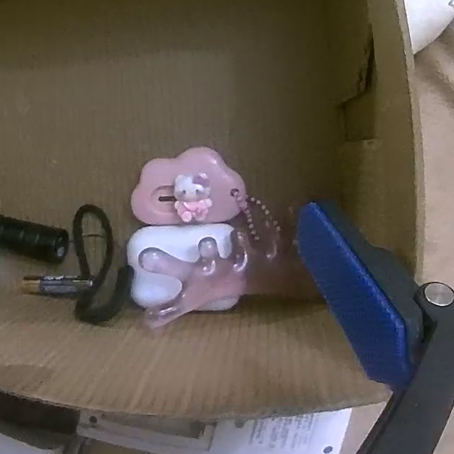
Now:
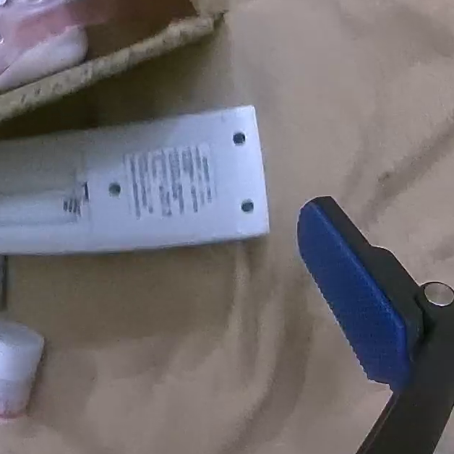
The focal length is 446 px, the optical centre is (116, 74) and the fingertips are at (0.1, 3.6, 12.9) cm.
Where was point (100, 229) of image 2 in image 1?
[215, 448]
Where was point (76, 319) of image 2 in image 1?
out of view
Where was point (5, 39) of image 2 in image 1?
[186, 293]
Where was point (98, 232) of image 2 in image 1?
[213, 449]
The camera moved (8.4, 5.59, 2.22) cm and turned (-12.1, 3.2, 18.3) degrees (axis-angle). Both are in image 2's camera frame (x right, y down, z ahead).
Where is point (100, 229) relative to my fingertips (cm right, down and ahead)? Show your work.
In image 1: (215, 448)
Lens distortion: too large to triangulate
Depth by eye ≈ 15.0 cm
Right of the camera ≈ -0.6 cm
Down from the camera ≈ 5.4 cm
From the fingertips = (right, down, depth) − fingertips = (-0.6, 5.4, 15.0) − (0.1, 3.6, 12.9) = (-0.7, 1.8, 2.1) cm
Between the fingers? no
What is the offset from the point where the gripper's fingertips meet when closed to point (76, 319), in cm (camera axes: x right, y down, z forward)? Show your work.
In image 1: out of view, so can't triangulate
Depth by eye ≈ 17.2 cm
Right of the camera ≈ -1.8 cm
Down from the camera ≈ 10.6 cm
From the fingertips = (right, down, depth) − fingertips = (-1.8, 10.6, 17.2) − (0.1, 3.6, 12.9) = (-1.9, 7.0, 4.3) cm
Between the fingers? no
